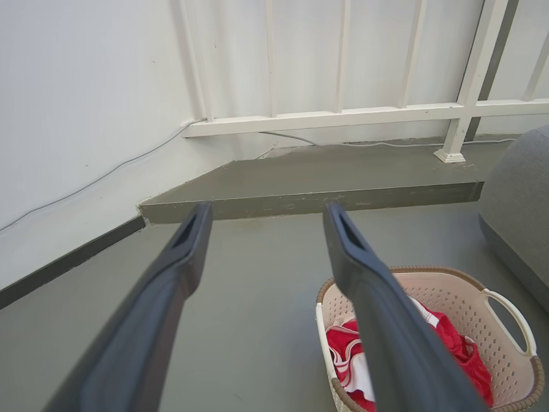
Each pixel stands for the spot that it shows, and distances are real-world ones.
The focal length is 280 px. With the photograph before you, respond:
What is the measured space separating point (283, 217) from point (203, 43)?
0.550 meters

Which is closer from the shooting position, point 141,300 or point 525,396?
point 141,300

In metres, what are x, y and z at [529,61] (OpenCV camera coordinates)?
(0.864, -0.487, 0.925)

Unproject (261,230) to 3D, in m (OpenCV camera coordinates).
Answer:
(-0.039, 0.071, 0.816)

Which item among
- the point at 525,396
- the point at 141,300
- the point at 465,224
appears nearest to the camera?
the point at 141,300

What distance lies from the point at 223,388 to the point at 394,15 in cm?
98.8

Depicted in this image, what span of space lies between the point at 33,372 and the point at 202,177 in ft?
2.131

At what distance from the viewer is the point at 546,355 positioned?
0.506 metres

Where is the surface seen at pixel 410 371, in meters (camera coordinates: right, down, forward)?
(0.029, 0.035, 0.061)

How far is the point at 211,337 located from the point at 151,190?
47.6 cm

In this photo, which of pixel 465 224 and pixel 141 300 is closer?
pixel 141 300

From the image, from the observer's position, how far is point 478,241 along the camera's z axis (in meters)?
0.743

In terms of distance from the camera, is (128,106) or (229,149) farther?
(229,149)

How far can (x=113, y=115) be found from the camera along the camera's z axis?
65.2 centimetres

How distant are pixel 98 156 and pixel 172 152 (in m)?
0.211

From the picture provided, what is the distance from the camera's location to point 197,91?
2.595 feet

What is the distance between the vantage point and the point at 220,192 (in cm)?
85.6

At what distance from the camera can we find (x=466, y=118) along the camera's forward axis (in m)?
0.868

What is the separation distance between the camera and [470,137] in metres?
1.065

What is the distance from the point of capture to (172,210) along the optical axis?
0.832m

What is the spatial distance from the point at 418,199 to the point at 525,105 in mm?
437

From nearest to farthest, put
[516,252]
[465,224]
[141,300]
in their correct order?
[141,300]
[516,252]
[465,224]

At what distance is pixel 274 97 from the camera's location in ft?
2.557
